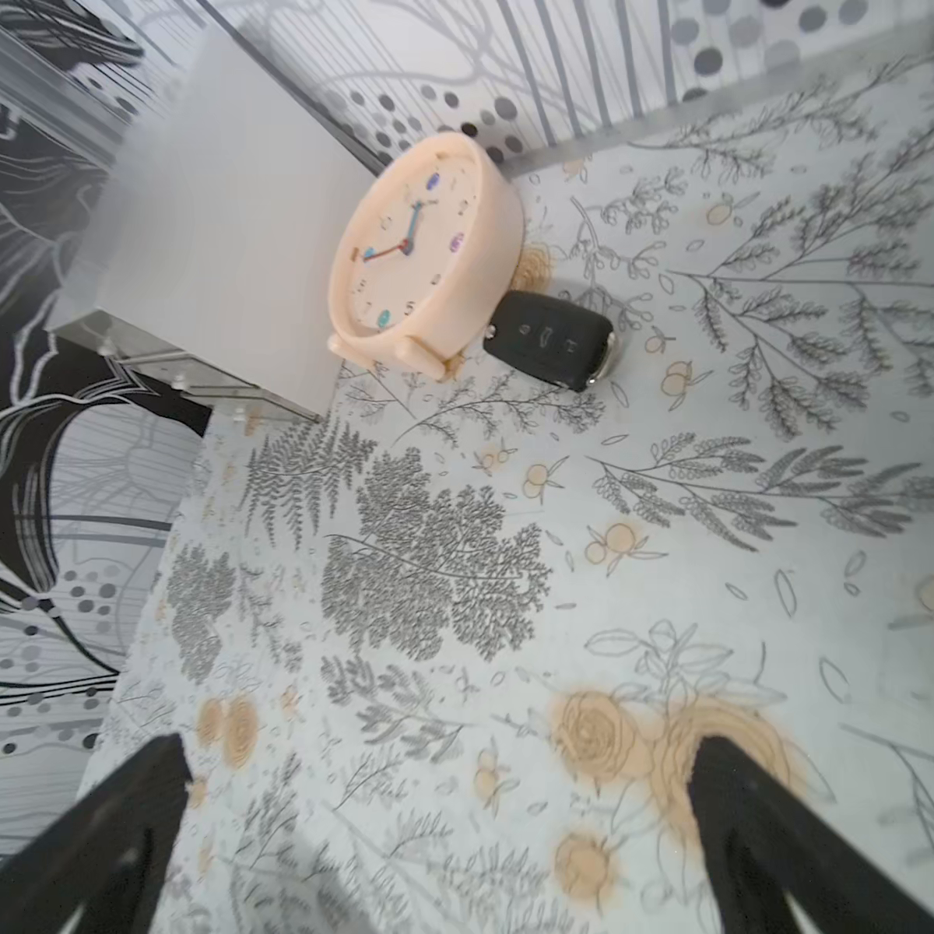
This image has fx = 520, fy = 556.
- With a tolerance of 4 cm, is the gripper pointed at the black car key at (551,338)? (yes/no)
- No.
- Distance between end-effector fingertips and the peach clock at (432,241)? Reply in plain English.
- The distance from the fingertips to the peach clock at (432,241) is 26 cm.
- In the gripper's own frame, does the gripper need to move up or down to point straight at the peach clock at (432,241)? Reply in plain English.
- To aim directly at the peach clock at (432,241), the end effector must shift, in its own frame, up.
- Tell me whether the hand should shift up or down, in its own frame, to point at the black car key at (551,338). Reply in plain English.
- In the gripper's frame, the vertical direction toward the black car key at (551,338) is up.
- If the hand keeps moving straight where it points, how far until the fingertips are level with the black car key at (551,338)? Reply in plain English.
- Ignoring sideways offset, the black car key at (551,338) is ahead of the fingertips along the tool axis by 17 cm.
